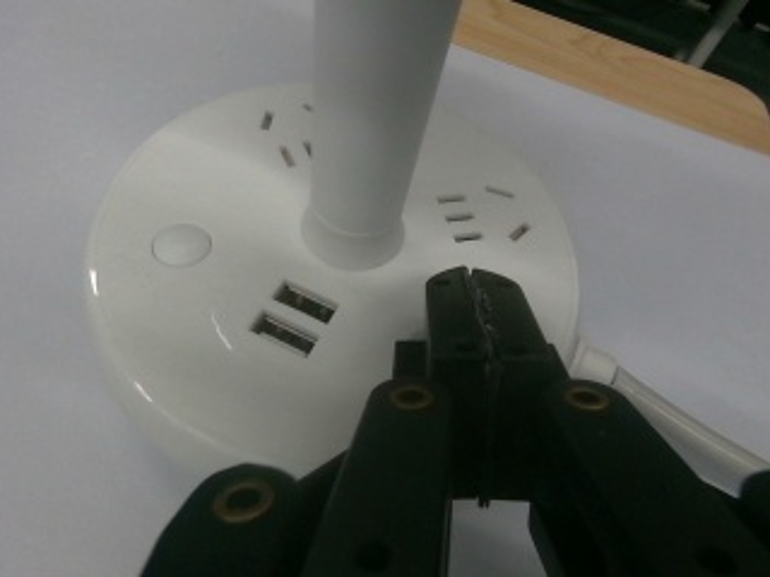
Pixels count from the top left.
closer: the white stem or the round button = white stem
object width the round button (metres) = 0.012
